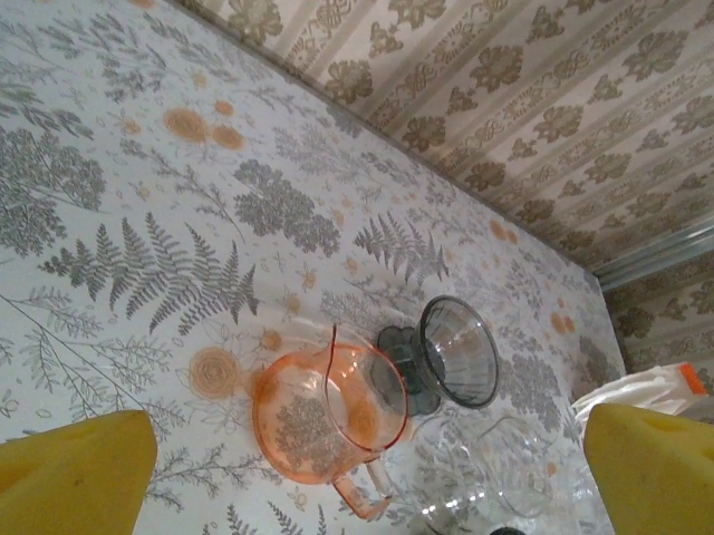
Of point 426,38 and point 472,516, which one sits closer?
point 472,516

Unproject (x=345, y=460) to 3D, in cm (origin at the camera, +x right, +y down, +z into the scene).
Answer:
(-1.2, 14.3, 32.1)

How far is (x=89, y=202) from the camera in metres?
0.325

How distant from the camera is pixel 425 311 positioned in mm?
382

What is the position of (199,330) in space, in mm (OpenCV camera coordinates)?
(-125, 48, 336)

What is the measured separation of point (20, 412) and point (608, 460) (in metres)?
0.300

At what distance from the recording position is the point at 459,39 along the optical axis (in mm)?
537

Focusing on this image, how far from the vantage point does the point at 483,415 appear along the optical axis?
50.0 cm

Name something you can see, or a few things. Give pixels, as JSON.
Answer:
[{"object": "orange dripper", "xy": [325, 412]}]

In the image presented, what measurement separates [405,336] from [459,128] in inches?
14.14

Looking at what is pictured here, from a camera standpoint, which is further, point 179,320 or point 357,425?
point 357,425

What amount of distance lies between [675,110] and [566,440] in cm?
49.1

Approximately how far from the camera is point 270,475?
0.323 meters

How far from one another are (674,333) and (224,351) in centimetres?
84.8

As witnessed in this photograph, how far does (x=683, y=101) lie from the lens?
1.979 ft

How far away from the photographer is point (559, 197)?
76.8cm

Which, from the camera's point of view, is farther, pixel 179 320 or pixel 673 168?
pixel 673 168

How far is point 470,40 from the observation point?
0.538m
